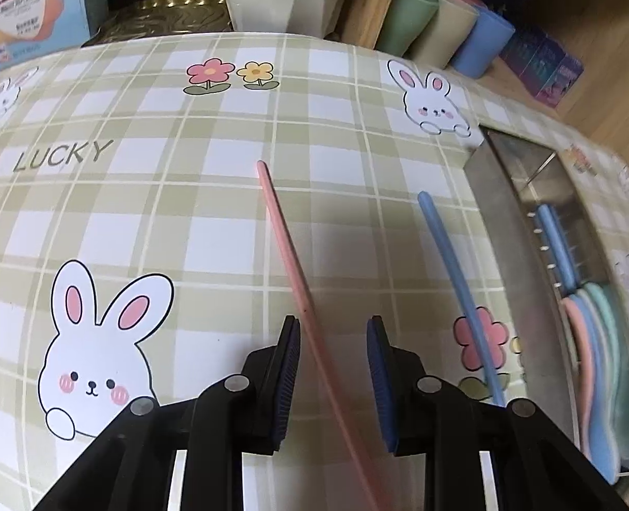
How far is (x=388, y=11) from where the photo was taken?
25.1 centimetres

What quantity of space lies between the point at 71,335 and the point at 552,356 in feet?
0.810

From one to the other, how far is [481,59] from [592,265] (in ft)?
1.069

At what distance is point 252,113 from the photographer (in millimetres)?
206

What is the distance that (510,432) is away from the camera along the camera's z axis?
0.057m

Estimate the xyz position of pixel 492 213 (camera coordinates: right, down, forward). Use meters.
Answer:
(0.119, -0.027, 0.187)

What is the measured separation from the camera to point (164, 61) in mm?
224

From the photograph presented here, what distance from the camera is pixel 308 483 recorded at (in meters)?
0.113

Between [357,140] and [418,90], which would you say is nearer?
[357,140]

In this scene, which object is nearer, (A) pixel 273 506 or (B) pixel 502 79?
(A) pixel 273 506

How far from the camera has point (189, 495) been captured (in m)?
0.043

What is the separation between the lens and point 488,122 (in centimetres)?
26.9

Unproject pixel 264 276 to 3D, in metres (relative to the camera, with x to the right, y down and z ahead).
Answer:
(-0.024, 0.010, 0.154)

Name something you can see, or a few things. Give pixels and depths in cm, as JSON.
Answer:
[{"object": "checked tablecloth", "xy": [127, 209], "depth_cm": 15.6}, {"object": "metal tray", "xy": [504, 230], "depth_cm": 17.4}, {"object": "pink chopstick", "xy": [293, 255], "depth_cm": 16.1}, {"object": "blue chopstick", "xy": [457, 282], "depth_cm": 17.2}]

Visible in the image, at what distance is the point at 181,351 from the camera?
0.427ft

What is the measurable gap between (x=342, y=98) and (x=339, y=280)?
155 mm

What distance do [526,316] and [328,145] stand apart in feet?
0.547

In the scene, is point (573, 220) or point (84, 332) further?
point (573, 220)
